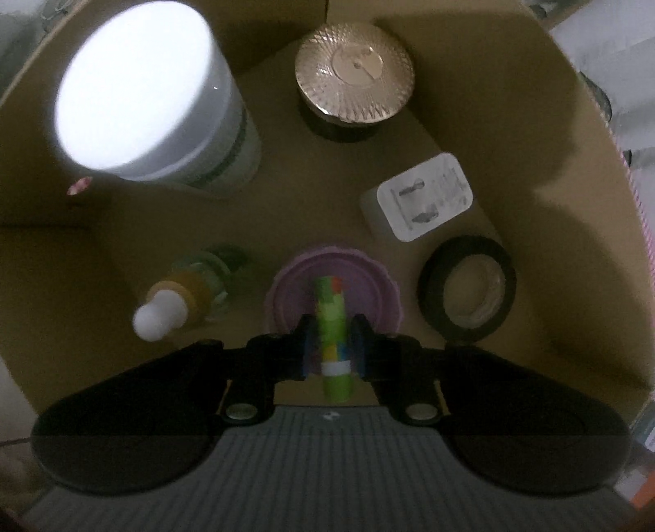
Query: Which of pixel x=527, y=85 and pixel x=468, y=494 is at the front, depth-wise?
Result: pixel x=468, y=494
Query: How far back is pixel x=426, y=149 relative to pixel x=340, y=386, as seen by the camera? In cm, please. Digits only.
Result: 3.6
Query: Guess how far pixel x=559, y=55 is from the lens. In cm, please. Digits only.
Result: 7.0
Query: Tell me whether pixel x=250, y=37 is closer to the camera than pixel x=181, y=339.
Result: Yes
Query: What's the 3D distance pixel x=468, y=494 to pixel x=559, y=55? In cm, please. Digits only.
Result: 13.3
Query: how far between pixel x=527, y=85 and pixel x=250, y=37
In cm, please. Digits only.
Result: 14.0
